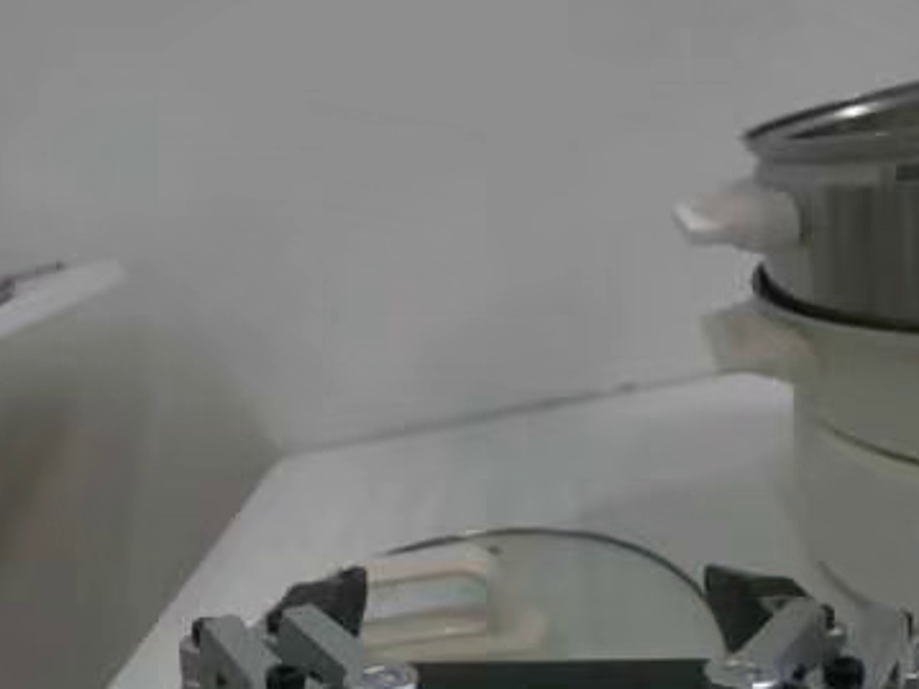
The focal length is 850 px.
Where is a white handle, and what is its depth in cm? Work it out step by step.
Location: (746, 218)
Opposite edges: (674, 216), (797, 216)
Size in pixels = 797 − 674 = 123 px
True size ≈ 5.6 cm
Depth = focal length × true size / size in pixels = 850 × 5.6 / 123 = 38.7 cm
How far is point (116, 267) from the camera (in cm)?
67.6
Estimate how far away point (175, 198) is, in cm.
73.4
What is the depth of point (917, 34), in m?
0.65
